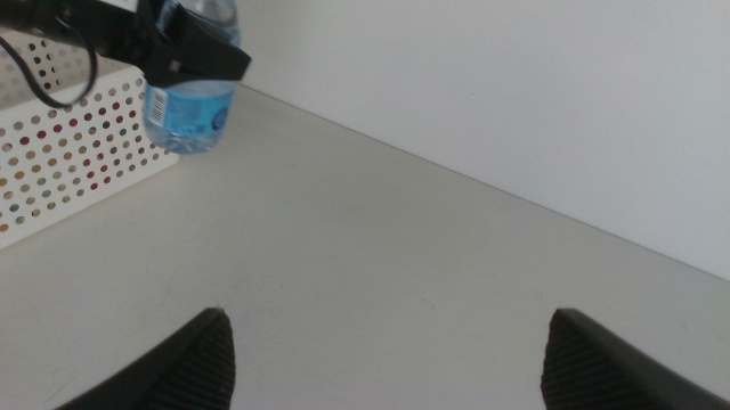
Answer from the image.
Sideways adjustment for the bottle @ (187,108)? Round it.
0.13 m to the left or so.

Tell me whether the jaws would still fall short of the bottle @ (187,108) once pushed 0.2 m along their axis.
yes

